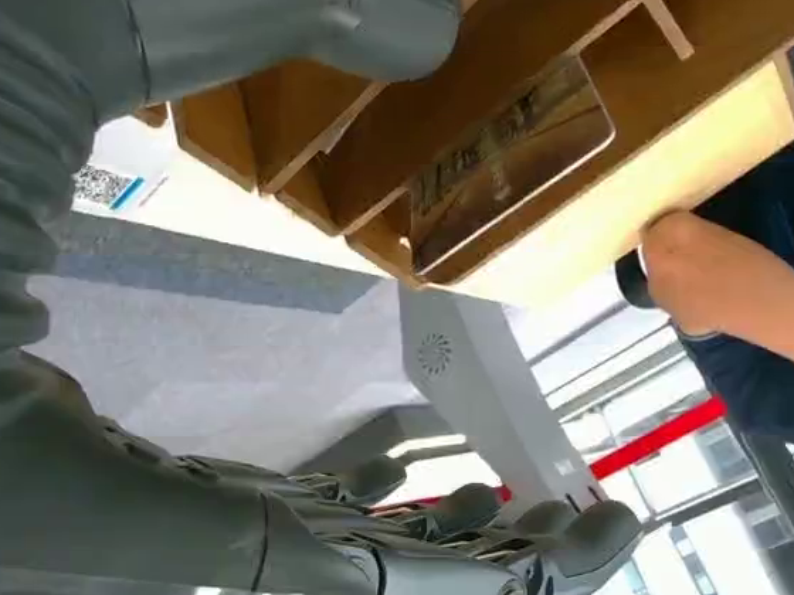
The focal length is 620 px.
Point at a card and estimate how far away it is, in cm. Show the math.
Location: (509, 159)
Edge pixels: (408, 248), (596, 88)
Apparent size = sqrt((596 - 408)^2 + (248 - 88)^2) = 247 px
Physical size: about 5.9 cm
Distance from the camera = focal length * physical size / apparent size = 620 * 5.9 / 247 = 14.8 cm
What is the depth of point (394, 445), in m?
3.42
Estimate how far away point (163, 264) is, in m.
1.69
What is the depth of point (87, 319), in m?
1.79
